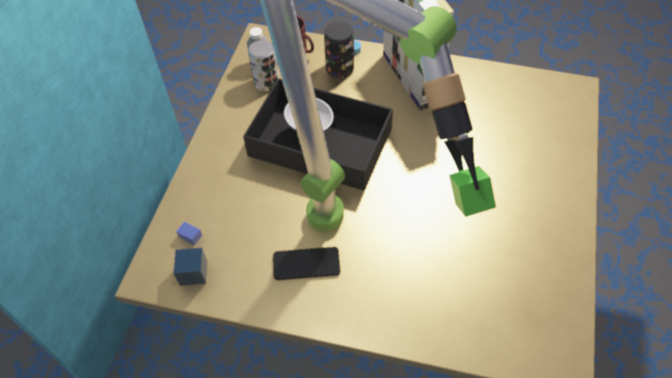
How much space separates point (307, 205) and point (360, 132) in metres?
0.270

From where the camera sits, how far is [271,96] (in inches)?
61.52

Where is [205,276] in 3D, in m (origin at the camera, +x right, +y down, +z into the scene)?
(-0.273, 0.182, 1.339)

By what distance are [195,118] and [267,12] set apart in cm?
185.9

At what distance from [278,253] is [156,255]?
264mm

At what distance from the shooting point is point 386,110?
152.4 centimetres

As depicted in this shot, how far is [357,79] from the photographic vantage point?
5.514 feet

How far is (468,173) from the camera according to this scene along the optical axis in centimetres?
102.3

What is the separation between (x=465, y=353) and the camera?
4.066ft

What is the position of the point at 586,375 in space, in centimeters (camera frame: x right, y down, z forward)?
(48.2, 36.0, 120.6)

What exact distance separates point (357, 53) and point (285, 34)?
0.736 meters

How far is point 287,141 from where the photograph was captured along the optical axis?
5.116 ft

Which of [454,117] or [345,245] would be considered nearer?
[454,117]

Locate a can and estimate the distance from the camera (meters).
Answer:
(263, 65), 1.583 meters

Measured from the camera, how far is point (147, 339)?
7.224ft

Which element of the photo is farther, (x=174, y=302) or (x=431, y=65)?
(x=174, y=302)

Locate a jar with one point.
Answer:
[339, 49]

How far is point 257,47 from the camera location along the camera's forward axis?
158.2 centimetres

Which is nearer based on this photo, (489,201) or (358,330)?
(489,201)

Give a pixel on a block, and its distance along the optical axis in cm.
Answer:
[190, 266], 130.7 cm
